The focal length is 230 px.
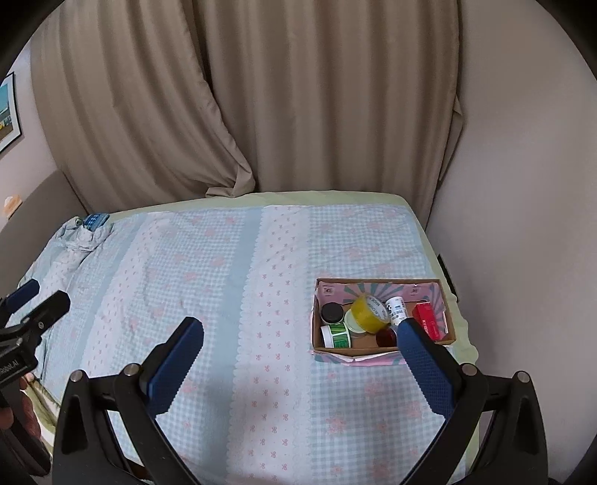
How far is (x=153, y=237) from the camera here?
31.54 inches

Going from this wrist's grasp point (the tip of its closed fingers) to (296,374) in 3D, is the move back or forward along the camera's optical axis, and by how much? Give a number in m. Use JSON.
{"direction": "forward", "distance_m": 0.336}

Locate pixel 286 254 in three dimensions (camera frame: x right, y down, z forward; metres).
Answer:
(-0.037, -0.001, 0.705)

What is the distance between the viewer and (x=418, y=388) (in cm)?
39.5

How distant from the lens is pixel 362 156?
0.861 m

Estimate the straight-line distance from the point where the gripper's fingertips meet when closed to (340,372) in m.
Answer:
0.410

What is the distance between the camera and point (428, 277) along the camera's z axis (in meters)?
0.592

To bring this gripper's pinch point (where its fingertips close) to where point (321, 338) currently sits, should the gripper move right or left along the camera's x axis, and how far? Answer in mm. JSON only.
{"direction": "right", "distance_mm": 50}

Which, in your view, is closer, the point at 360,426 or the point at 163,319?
the point at 360,426

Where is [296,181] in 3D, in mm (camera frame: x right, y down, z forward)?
(-10, -323, 968)

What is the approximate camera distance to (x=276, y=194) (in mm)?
931

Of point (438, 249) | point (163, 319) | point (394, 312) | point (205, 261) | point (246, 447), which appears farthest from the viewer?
point (438, 249)

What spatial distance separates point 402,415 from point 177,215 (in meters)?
1.042

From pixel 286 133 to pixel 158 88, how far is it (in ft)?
1.932

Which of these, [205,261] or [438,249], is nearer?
[205,261]

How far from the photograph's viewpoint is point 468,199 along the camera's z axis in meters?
0.637

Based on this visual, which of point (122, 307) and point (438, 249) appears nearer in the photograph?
point (122, 307)

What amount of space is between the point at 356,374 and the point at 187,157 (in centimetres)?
101.1

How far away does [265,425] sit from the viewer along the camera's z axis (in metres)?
0.384

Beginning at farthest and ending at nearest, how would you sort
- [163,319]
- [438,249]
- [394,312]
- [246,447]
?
[438,249] → [163,319] → [394,312] → [246,447]

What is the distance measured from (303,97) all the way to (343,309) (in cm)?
72.4

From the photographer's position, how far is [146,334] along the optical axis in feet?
1.737

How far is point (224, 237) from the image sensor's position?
2.527ft

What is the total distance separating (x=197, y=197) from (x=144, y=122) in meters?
0.493

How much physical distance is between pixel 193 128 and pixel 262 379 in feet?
2.936

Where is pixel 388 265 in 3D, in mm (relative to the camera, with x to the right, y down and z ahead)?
(267, 31, 640)

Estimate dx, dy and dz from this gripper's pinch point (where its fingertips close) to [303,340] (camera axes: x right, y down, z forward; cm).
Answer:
(1.3, 17.0, 39.2)
